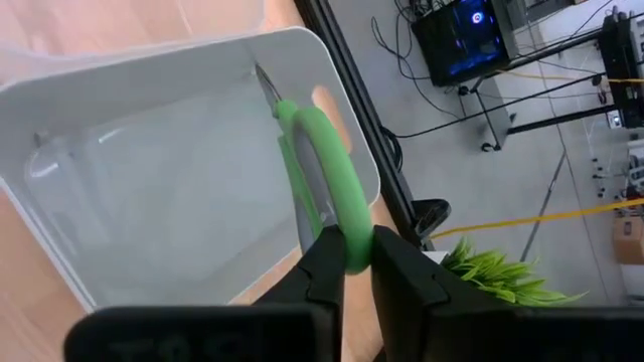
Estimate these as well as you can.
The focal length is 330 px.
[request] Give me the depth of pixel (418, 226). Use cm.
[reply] I'd estimate 39.2 cm.
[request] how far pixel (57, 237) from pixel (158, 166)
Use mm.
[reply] About 70 mm.
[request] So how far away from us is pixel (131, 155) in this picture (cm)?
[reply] Roughly 21.6 cm from the viewpoint.
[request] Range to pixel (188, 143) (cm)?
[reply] Close to 24.4 cm.
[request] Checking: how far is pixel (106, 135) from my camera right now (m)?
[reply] Approximately 0.207 m.
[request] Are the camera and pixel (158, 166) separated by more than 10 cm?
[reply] yes
